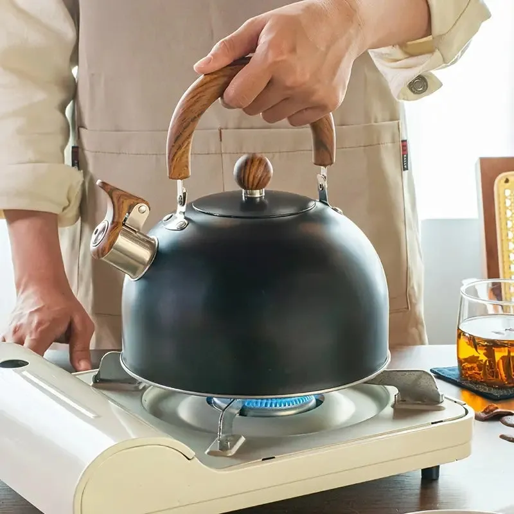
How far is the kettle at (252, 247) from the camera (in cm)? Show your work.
Edges: (244, 57), (244, 397)
Actual size ≈ 24.7 cm
Size in the image = 397 - 57 = 340 px
Focal length ≈ 1580 px
Distance from the camera = focal length · actual size / size in the image = 1580 · 24.7 / 340 = 114.8 cm
